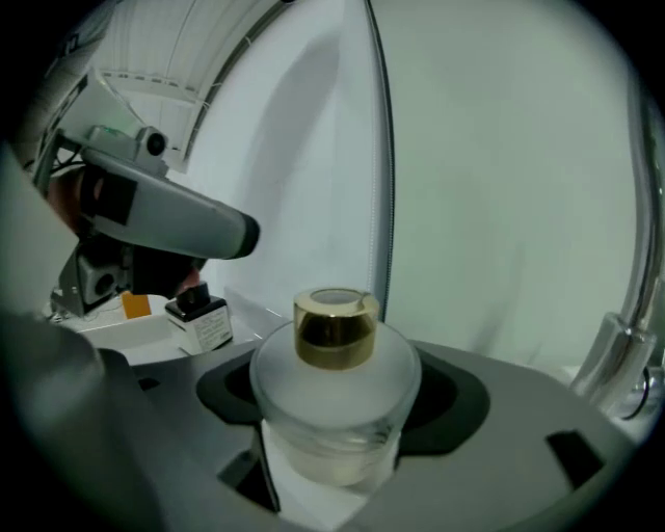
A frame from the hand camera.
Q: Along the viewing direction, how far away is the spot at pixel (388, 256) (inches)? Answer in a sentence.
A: The spot at pixel (388, 256) has a depth from the camera of 10.6 in.
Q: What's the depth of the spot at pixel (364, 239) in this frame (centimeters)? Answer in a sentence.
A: The camera sees the spot at pixel (364, 239) at a depth of 24.2 cm.
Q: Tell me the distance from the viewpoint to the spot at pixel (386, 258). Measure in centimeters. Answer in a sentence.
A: The spot at pixel (386, 258) is at a depth of 26.8 cm.
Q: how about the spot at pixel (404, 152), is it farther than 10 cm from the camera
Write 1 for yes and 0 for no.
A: 1
